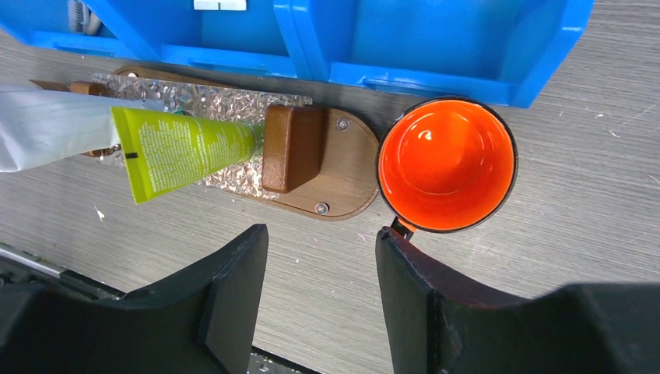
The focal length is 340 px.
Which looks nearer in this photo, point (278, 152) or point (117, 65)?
point (278, 152)

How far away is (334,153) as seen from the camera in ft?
0.967

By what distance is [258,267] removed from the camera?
0.132 m

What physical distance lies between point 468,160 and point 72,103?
11.41 inches

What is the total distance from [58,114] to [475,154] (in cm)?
29.6

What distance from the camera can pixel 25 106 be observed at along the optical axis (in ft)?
0.613

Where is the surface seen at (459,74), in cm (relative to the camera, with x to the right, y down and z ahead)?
(11.1, -9.7, 27.7)

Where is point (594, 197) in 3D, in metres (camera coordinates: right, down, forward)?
(0.218, 0.005, 0.271)

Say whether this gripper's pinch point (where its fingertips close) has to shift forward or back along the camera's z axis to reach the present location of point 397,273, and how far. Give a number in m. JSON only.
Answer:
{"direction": "back", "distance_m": 0.046}

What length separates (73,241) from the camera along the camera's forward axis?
453 millimetres

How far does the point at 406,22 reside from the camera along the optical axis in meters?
0.279

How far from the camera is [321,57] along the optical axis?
0.754ft

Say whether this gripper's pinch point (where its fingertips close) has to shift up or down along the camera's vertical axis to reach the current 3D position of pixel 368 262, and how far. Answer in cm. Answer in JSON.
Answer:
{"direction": "down", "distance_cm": 5.4}

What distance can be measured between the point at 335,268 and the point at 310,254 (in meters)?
0.029

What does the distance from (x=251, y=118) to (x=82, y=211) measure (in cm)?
34.0

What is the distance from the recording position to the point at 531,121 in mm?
271

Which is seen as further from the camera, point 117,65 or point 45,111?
point 117,65

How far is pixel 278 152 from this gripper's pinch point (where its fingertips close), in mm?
92

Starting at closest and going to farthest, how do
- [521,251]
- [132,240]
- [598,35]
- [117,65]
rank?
[598,35]
[521,251]
[117,65]
[132,240]

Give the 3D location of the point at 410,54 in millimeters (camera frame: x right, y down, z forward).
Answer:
(72, -115, 284)

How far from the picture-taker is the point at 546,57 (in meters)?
0.181

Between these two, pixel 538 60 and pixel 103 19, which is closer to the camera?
pixel 538 60

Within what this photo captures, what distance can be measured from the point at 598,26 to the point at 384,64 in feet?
0.518

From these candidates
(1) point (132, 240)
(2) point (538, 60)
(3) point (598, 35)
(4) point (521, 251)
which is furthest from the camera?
(1) point (132, 240)

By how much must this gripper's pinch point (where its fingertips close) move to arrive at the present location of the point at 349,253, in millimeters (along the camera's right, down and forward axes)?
(27, 45, 193)

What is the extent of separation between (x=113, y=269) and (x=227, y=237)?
19.0 centimetres

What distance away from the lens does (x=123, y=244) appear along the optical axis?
1.405ft
